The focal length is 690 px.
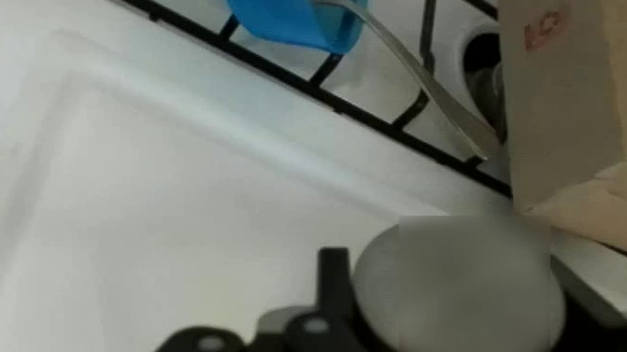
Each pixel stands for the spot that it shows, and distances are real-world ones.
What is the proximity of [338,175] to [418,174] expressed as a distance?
0.099 metres

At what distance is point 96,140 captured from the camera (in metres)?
0.267

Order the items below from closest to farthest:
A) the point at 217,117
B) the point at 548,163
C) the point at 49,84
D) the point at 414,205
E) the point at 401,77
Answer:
1. the point at 49,84
2. the point at 217,117
3. the point at 414,205
4. the point at 548,163
5. the point at 401,77

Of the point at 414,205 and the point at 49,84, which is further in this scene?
the point at 414,205

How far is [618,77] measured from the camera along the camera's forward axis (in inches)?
14.20

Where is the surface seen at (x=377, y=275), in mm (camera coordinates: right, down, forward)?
(14, 23, 155)

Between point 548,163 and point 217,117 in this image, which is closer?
point 217,117

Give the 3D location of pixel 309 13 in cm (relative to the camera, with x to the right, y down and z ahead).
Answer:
(-0.2, -7.2, 31.1)

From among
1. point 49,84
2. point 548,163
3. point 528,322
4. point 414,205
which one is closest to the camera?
point 528,322

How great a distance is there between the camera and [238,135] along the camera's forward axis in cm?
30.1

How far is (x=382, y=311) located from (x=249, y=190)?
15.5 centimetres

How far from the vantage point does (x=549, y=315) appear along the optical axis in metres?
0.140

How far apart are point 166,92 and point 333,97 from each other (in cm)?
12.8

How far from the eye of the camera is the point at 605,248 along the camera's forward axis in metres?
0.466

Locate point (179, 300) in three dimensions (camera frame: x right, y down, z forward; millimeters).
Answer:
(-51, 47, 256)

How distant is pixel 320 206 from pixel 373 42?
0.171 m

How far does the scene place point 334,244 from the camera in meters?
0.304

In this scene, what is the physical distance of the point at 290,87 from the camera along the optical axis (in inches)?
15.31

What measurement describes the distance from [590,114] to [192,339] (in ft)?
0.995

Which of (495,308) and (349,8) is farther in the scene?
(349,8)

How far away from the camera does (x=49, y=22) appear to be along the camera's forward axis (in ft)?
1.060

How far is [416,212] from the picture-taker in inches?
13.25
